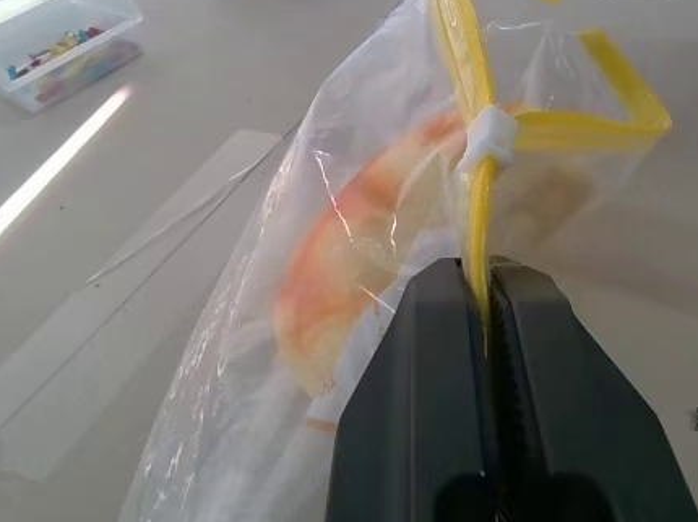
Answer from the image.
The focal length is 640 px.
From the camera's point of view, is point (151, 83) or point (120, 417) farther away? Tell me briefly.
Point (151, 83), I'd say.

Given point (601, 286) and point (81, 331), return the one closer to the camera. Tell me briefly.
Point (601, 286) is the nearer one.

What distance is there between point (49, 278) and point (120, 417)? No need to be exact. Tell me briefly.
It comes to 97 mm.

How much distance separates the camera from point (91, 23)? No need to be exact. Tell me briefly.
It's about 473 mm away.

Which one is farther, camera-wise: point (507, 143) or point (49, 278)? Tell me briefly.
The more distant is point (49, 278).

What's the as-the-crow-flies distance from point (507, 143) to point (151, 83)? No need to be exact. Tell me briefly.
I'd say 369 mm.

How far apart, point to point, are point (91, 23) and point (81, 331)? No need to be exact. Tell me briefly.
About 304 mm apart.

